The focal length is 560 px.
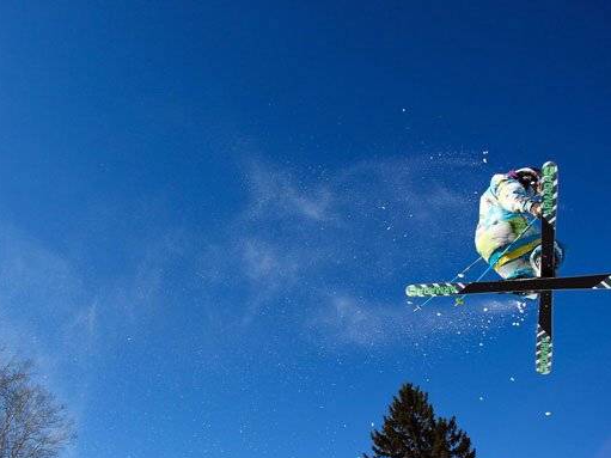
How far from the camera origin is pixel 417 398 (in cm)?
2200

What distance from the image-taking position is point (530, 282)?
25.0 ft

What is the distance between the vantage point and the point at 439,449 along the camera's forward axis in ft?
66.1

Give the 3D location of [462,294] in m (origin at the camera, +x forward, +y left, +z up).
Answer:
(7.97, -2.04, -0.92)

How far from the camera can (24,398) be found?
20.3m

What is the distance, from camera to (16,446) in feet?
64.1

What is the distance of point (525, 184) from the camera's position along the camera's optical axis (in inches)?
300

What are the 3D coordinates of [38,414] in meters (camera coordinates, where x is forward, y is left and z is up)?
(20.33, 10.63, -7.42)

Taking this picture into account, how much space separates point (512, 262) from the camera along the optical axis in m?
7.59

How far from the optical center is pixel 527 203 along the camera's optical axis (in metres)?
7.34

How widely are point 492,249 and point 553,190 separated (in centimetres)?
94

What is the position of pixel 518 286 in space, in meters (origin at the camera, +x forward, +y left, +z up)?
(7.70, -2.64, -0.78)

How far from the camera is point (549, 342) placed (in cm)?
836
